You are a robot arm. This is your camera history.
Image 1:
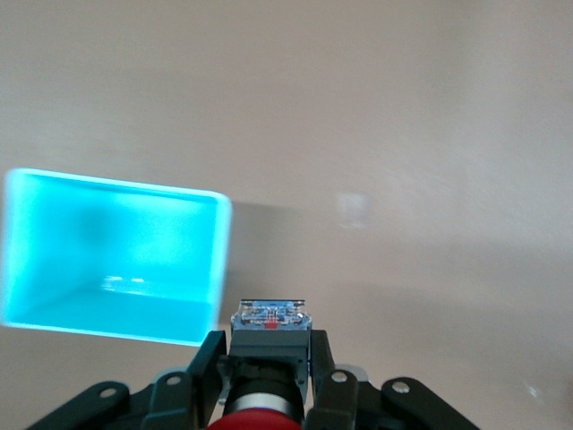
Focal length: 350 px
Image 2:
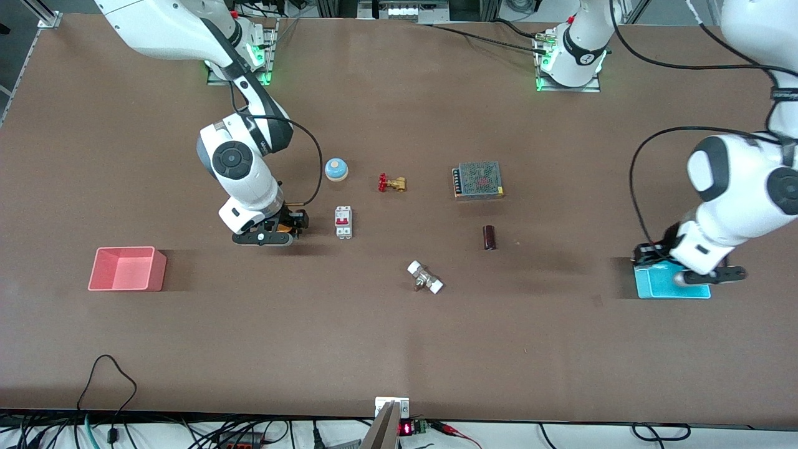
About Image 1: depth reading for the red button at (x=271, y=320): 15.9 centimetres.
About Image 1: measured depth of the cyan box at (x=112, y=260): 30.6 centimetres.
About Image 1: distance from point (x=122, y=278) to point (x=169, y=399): 23.2 centimetres.
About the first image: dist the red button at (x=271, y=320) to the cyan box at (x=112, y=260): 20.9 centimetres.
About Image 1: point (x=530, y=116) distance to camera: 31.1 centimetres.
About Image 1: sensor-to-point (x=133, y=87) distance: 29.8 centimetres.
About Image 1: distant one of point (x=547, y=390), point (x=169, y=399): Point (x=547, y=390).
